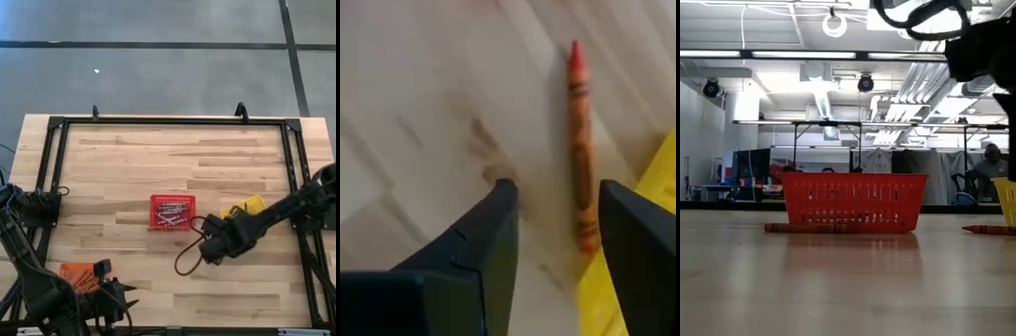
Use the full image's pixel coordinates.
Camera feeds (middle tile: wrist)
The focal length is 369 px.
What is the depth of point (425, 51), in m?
0.152
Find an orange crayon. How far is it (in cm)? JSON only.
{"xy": [582, 143], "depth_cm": 16.1}
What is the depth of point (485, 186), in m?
0.160
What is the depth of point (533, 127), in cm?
16.2
